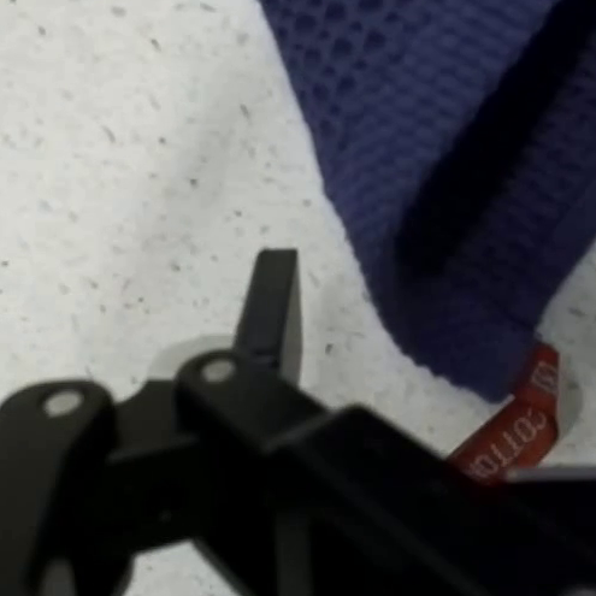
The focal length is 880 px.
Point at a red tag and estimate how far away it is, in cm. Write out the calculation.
Location: (511, 443)
Edges: (502, 406), (553, 446)
Apparent span = sqrt((553 - 502)**2 + (446 - 406)**2) = 65 px
Real span ~ 1.3 cm
Distance = focal length * real span / apparent span = 880 * 1.3 / 65 = 17.6 cm
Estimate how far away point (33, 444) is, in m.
0.10
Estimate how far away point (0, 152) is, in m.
0.20
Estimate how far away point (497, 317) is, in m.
0.17
